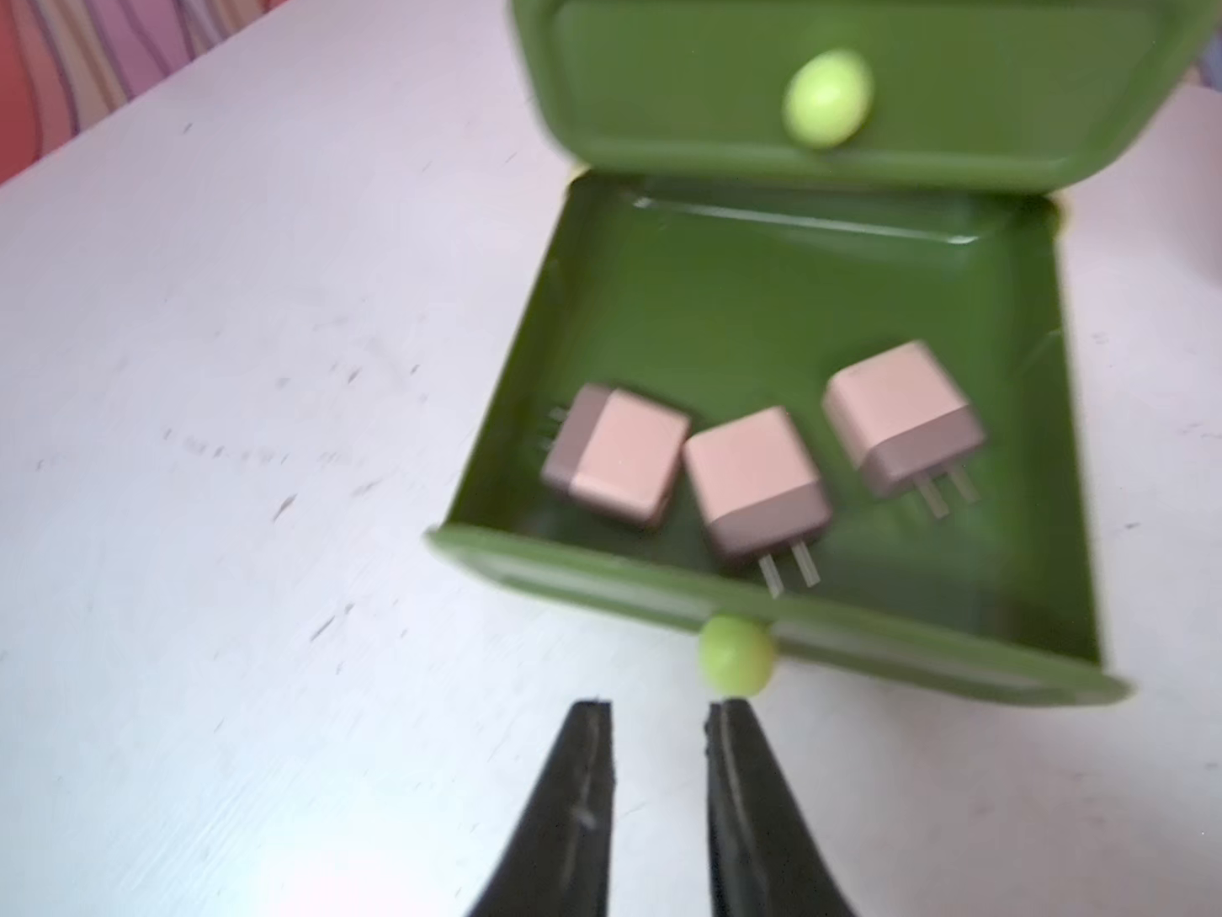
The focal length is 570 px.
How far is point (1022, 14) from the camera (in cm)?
14.5
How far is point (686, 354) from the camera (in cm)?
25.0
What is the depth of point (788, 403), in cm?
23.7
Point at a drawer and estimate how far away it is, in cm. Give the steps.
Position in the image: (1027, 45)
Edge pixels: (526, 61), (1187, 65)
Size in pixels = √((1187 - 526)² + (65 - 61)²) = 661 px
Actual size ≈ 18.4 cm
Distance from the camera = focal length · actual size / size in pixels = 570 · 18.4 / 661 = 15.9 cm
